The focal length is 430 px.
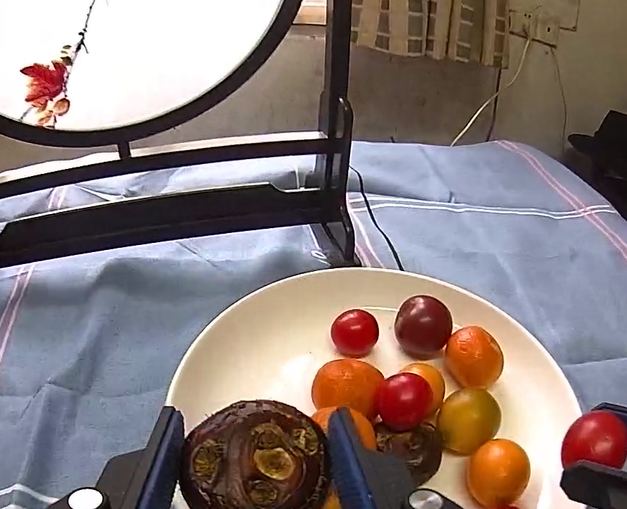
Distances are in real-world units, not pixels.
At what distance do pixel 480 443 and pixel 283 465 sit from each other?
0.166 m

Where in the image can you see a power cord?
[373, 220]

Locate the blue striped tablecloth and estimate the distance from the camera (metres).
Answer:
(48,342), 0.279 metres

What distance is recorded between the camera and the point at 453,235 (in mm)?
442

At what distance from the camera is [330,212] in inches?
14.92

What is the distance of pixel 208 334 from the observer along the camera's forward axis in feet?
0.858

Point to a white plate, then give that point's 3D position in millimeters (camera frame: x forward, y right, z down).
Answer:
[260,342], at (283, -35, 58)

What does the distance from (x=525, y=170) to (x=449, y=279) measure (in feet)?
1.111

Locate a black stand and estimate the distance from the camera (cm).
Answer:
[118, 60], 26.8 cm

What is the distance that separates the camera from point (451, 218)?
46.8 centimetres

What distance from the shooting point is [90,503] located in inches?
2.56

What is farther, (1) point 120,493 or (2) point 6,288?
(2) point 6,288

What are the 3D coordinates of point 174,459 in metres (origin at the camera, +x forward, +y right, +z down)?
(0.096, -0.034, 0.051)

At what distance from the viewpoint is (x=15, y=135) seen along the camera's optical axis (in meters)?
0.258

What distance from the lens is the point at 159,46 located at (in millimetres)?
275

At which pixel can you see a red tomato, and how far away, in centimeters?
(595, 439), 12.5 centimeters

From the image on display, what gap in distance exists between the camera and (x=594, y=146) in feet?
3.434

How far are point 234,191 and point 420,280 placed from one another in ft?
0.552

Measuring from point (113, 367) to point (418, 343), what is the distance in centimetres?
21.2

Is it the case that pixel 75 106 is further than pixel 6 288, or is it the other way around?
pixel 6 288

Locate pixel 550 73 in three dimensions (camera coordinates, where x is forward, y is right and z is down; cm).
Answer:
(105.5, 70.3, -54.5)

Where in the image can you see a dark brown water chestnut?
(256, 472)

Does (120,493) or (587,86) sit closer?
(120,493)
